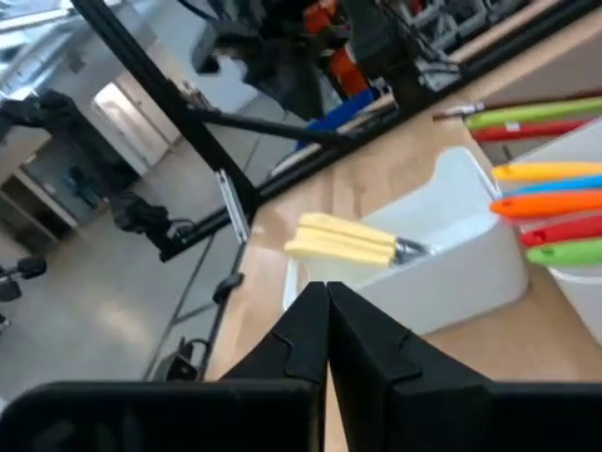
**Question:** What's the depth to the spot at (597, 183) in cm? Return JSON.
**Answer:** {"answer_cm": 26.5}

**Question:** distance from camera to the spot at (109, 358) in cm? Return JSON.
**Answer:** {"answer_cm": 271.9}

**Question:** Compute the depth of the spot at (237, 273) in camera coordinates. I need it in cm. Return JSON.
**Answer:** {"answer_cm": 65.6}

**Question:** How far does the camera sit from the spot at (67, 343) in cm? Return JSON.
**Answer:** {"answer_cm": 347.4}

**Question:** The spot at (320, 290) vs the spot at (389, 70): is the first one nearer the camera? Return JSON.
**Answer:** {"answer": true}

**Question:** Can you estimate how far the spot at (109, 358) is from the spot at (237, 273) in cm? Return JSON.
**Answer:** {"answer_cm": 253.4}

